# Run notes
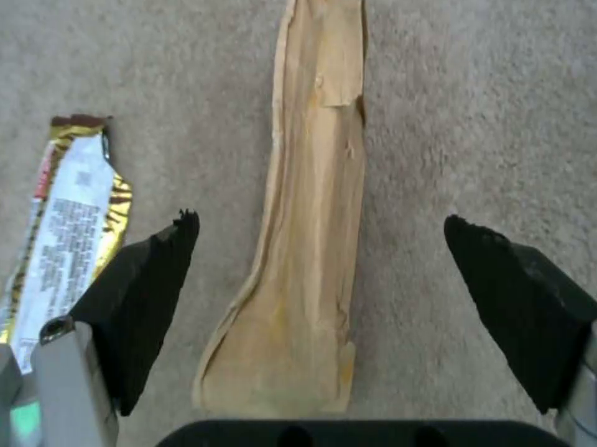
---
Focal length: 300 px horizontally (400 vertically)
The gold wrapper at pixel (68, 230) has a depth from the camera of 192 mm.
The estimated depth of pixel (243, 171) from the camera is 205 mm.
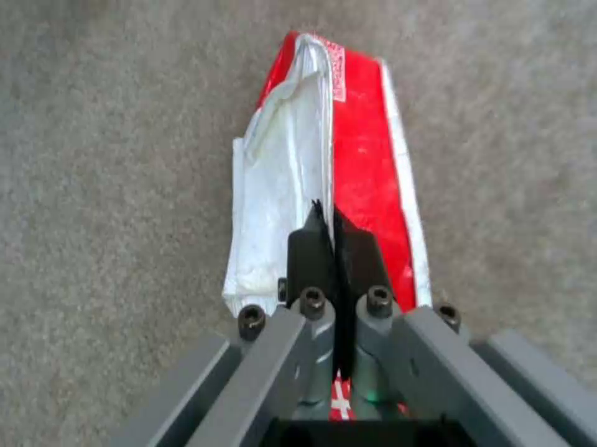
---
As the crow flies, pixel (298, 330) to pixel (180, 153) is 136 mm.
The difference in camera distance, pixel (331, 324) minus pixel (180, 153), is -92 mm.
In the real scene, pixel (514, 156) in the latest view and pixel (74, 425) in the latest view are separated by 265 mm, point to point.
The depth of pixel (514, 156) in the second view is 182 mm.
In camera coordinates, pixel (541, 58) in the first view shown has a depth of 210 mm.
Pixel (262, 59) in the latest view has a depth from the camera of 197 mm.
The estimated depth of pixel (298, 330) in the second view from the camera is 79 mm.
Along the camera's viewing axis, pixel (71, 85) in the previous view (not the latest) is 228 mm out.
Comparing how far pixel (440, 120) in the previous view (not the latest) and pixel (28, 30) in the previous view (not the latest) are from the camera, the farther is pixel (28, 30) in the previous view (not the latest).
